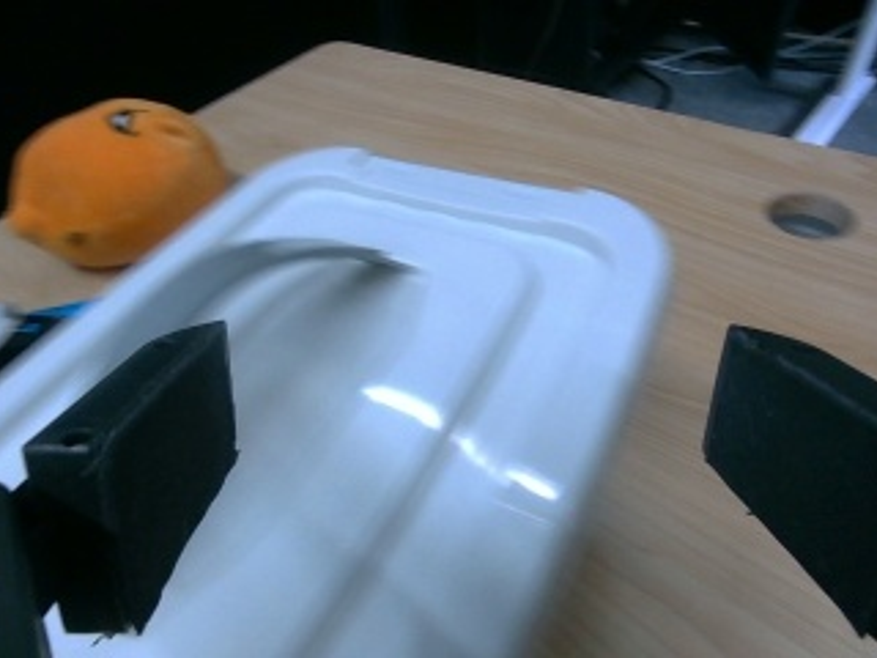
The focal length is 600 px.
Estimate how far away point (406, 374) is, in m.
0.17
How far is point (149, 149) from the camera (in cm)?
40.1
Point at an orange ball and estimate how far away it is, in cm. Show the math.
Position in the image: (119, 171)
Edge pixels: (30, 239), (187, 119)
Size in pixels = √((187 - 30)² + (239 - 119)²) = 198 px
Real size ≈ 14.1 cm
Distance = focal length · real size / size in pixels = 600 · 14.1 / 198 = 42.7 cm
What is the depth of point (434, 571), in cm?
13.1
